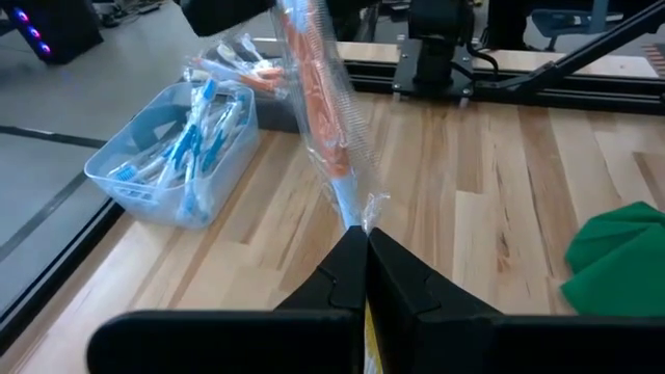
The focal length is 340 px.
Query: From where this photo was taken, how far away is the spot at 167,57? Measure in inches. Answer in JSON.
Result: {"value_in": 106.9}
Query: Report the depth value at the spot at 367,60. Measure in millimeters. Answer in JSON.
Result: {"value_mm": 653}
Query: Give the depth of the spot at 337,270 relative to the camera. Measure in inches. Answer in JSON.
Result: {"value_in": 3.0}
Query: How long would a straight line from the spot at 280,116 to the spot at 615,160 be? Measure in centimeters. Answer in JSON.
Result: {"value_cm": 46.1}
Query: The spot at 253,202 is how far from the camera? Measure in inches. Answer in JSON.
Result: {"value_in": 16.9}
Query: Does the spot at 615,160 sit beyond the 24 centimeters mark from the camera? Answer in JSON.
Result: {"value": true}
